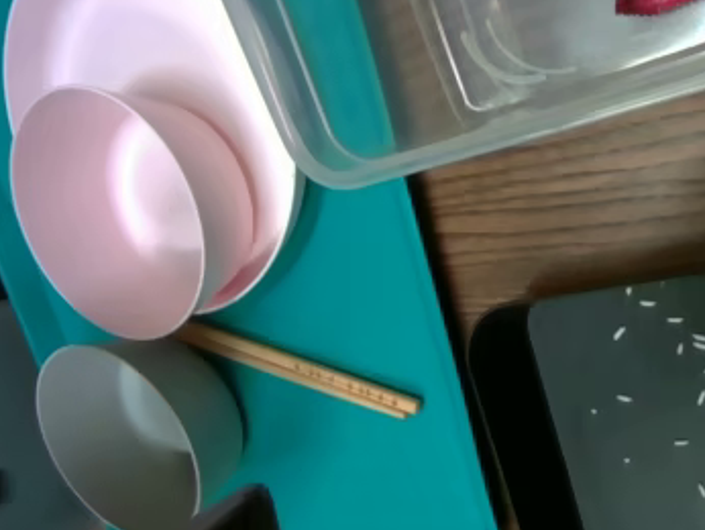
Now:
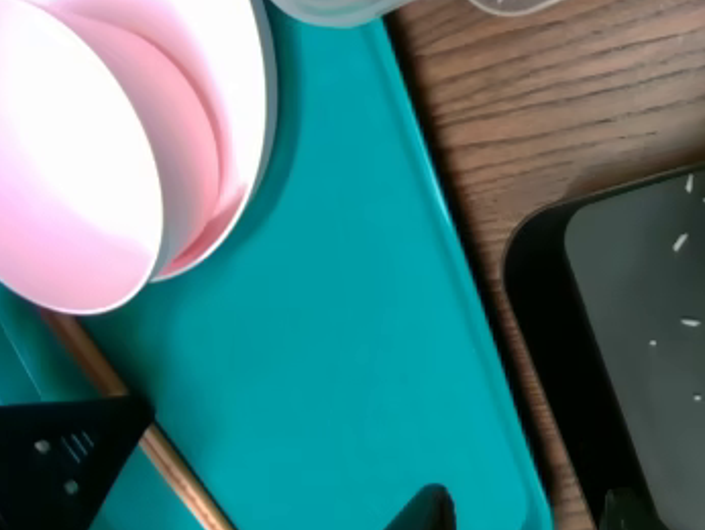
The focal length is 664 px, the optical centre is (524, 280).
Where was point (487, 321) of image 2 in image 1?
[460, 378]
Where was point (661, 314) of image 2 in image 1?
[602, 389]
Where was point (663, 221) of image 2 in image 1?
[606, 315]
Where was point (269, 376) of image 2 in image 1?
[281, 397]
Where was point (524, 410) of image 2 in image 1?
[487, 453]
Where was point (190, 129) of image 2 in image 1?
[234, 198]
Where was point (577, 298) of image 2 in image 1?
[535, 367]
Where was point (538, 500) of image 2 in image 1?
out of view
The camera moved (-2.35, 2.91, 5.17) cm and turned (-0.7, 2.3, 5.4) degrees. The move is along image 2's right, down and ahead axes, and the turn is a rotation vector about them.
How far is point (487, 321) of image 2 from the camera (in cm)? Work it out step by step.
In image 1: (460, 378)
Lens distortion: small
With the camera's turn undone = (460, 378) rotated by (0.7, -2.3, -5.4) degrees = (442, 377)
Shift in y = 377 - 321 = 56 px
Pixels from centre = 377 - 280 = 97 px
Depth = (focal length * move down - pixels from centre * move ahead) / shift = (664 * 2.91 - 97 * 5.17) / 56 = (1932.24 - 501.49) / 56 = 1430.75 / 56 = 25.5 cm
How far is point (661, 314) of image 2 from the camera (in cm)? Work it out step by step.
In image 1: (602, 389)
Lens distortion: small
With the camera's turn undone = (602, 389) rotated by (0.7, -2.3, -5.4) degrees = (584, 374)
Shift in x = 584 - 661 = -77 px
Pixels from centre = 584 - 524 = 60 px
Depth = (focal length * move right - pixels from centre * move ahead) / shift = (664 * (-2.35) - 60 * 5.17) / (-77) = (-1560.4 - 310.2) / (-77) = -1870.6 / (-77) = 24.3 cm
